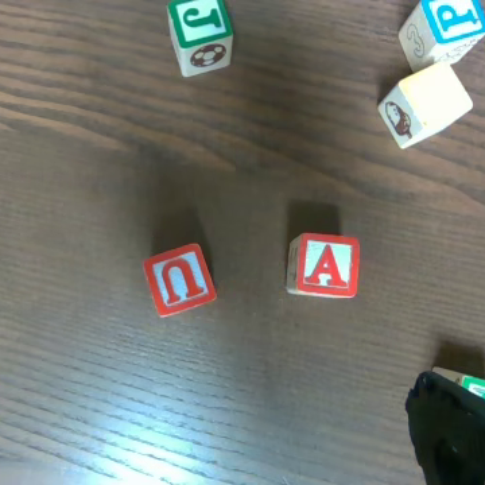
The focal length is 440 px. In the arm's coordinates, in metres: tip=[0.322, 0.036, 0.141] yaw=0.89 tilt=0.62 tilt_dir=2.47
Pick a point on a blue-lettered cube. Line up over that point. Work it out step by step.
Blue-lettered cube: pixel (445, 27)
Spot straight below the gripper: (195, 347)
Error right in the picture: about 0.134 m
Error up in the picture: about 0.170 m
Picture right, in the arm's axes = (cos(yaw), sin(yaw)) = (cos(0.89), sin(0.89)) = (0.629, 0.777)
Picture up, in the arm's axes = (-sin(yaw), cos(yaw)) = (-0.777, 0.629)
Move = error right * picture right + error up * picture up = 0.134 * (0.629, 0.777) + 0.170 * (-0.777, 0.629) = (-0.048, 0.211) m
Target = tip + move = (0.322, 0.036) + (-0.048, 0.211) = (0.274, 0.247) m
Distance to move = sqrt((-0.048)^2 + 0.211^2) = 0.216 m
Lined up before the move (within 0.02 m)? 0.216 >= 0.02, so no
